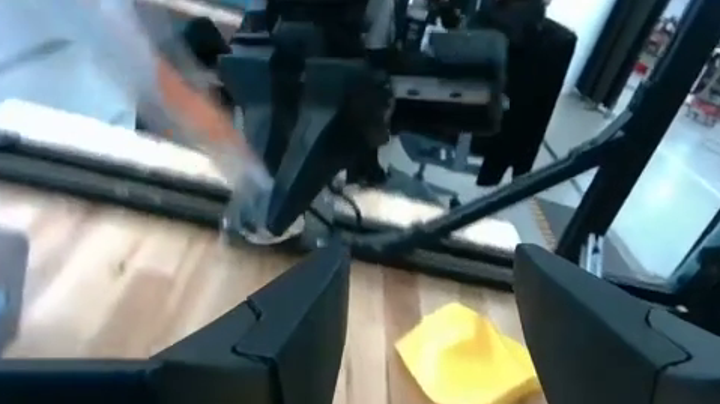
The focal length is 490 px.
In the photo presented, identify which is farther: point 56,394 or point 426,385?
point 426,385

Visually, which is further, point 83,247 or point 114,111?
point 114,111

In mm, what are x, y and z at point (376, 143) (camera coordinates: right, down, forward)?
(9, -29, 242)

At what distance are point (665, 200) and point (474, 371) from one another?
381.7 centimetres

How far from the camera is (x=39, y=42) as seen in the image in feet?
10.263

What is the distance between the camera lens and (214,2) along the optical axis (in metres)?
1.589

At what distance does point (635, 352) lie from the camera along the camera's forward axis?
6.1 cm

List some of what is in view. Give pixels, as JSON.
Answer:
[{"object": "person", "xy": [511, 35]}]

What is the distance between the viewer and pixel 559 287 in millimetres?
81

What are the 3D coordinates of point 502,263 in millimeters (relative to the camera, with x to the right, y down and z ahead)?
(194, 83, 650)

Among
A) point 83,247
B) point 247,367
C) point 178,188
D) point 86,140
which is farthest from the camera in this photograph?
point 86,140

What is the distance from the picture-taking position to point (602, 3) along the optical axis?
4.826 meters

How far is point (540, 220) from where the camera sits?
292.9 cm

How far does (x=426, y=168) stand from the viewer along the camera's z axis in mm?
2366

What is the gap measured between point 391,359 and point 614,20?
5.586 meters

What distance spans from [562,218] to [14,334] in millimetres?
3069

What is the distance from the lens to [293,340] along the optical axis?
66 mm

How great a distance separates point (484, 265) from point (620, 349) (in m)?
0.589
